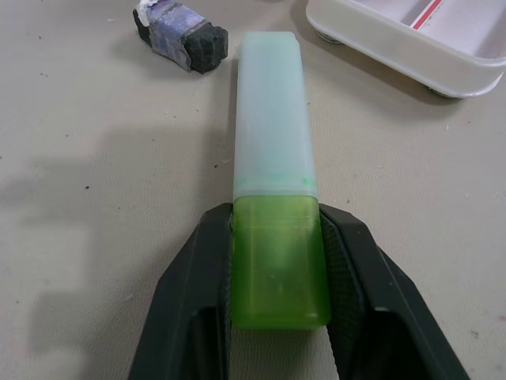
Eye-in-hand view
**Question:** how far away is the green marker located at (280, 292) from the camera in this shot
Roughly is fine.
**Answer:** Its depth is about 0.08 metres.

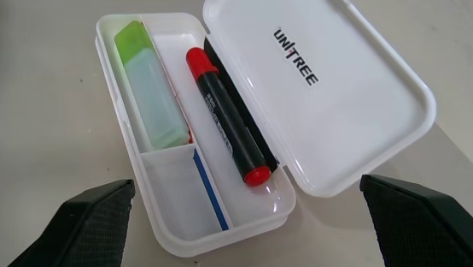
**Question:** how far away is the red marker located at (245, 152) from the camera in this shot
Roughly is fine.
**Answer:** Its depth is about 0.21 metres.

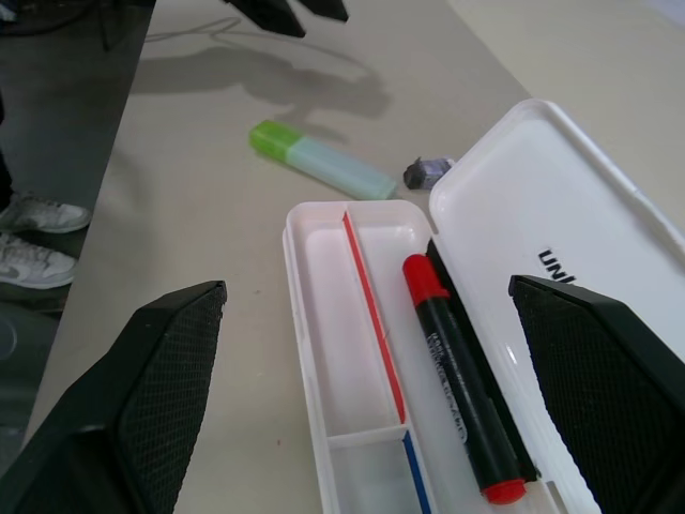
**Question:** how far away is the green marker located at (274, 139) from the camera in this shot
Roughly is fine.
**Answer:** Its depth is about 0.30 metres.

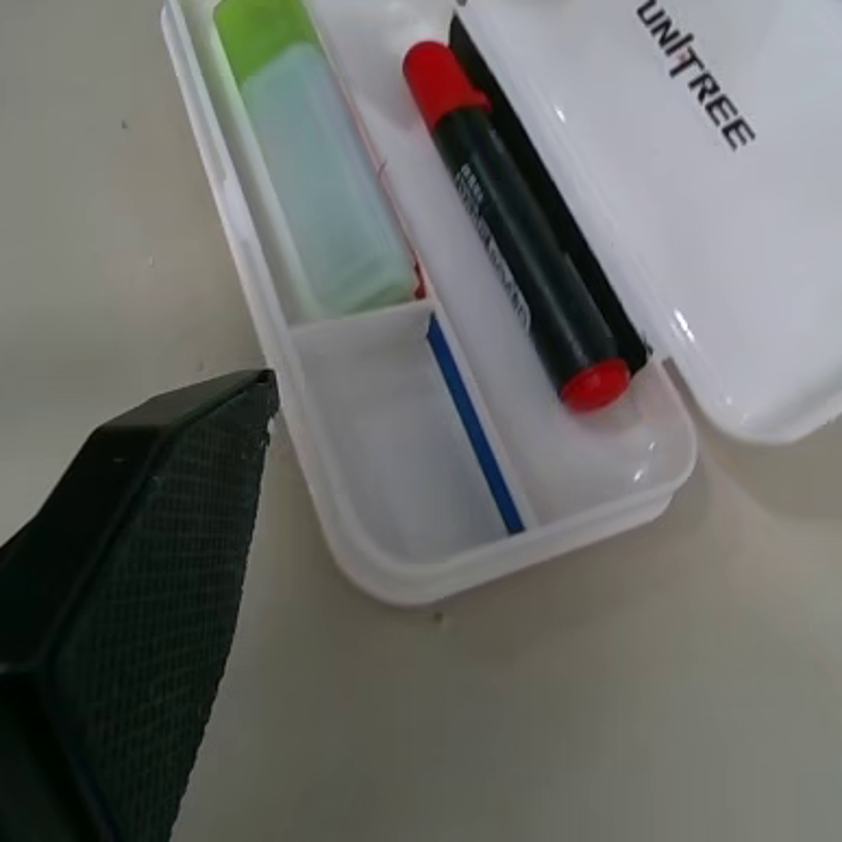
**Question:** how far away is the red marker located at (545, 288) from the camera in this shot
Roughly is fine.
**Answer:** Its depth is about 0.21 metres.

